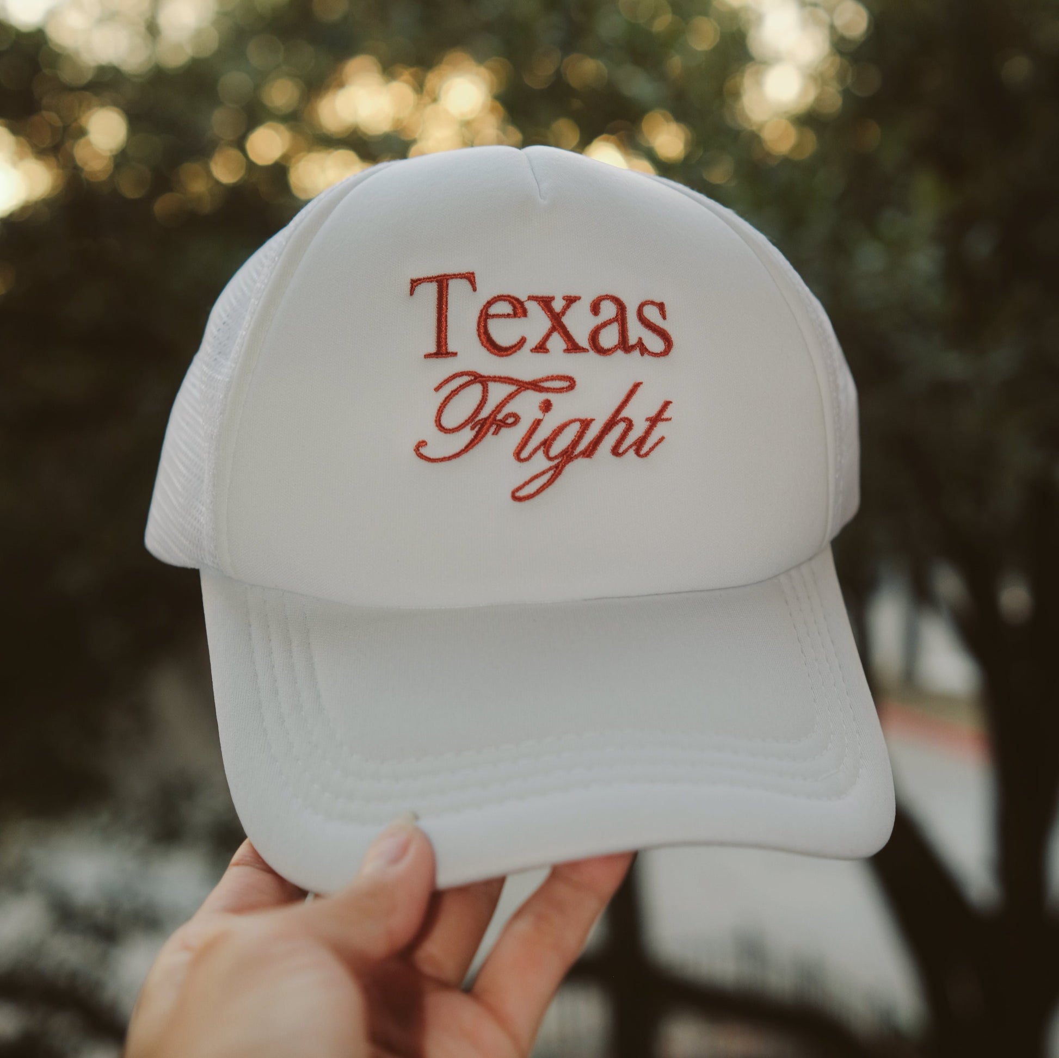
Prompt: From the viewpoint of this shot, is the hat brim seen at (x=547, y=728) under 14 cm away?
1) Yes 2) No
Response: 2) No

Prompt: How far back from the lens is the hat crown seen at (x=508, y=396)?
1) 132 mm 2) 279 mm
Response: 2) 279 mm

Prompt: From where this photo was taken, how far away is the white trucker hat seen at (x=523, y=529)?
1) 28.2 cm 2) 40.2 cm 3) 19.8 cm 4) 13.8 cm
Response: 1) 28.2 cm

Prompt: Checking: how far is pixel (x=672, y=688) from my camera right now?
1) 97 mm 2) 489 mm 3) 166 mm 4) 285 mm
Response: 4) 285 mm

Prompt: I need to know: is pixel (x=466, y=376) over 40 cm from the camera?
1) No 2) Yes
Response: 1) No

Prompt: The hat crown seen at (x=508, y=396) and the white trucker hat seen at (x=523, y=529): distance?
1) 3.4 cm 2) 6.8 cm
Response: 1) 3.4 cm

